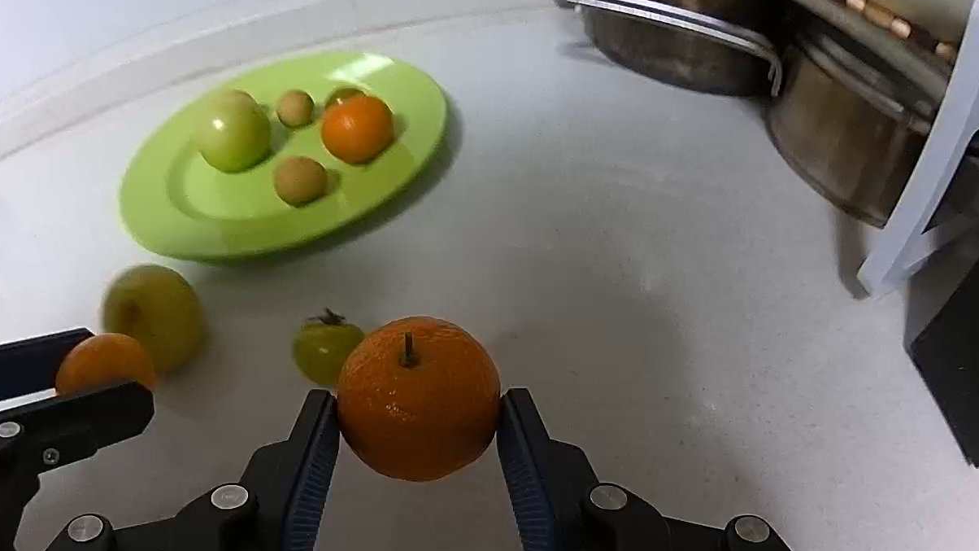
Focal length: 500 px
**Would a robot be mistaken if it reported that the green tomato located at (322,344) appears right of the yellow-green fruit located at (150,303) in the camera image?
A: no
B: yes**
A: no

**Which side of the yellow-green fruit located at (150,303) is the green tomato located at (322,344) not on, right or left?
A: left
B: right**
A: left

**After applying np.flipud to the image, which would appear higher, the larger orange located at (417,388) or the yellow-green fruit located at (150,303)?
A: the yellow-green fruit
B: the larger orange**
B: the larger orange

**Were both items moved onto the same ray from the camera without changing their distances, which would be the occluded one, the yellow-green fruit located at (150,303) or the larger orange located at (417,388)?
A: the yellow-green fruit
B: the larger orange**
A: the yellow-green fruit

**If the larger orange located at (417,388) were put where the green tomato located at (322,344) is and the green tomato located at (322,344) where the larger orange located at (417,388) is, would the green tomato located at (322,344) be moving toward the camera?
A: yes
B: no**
A: yes

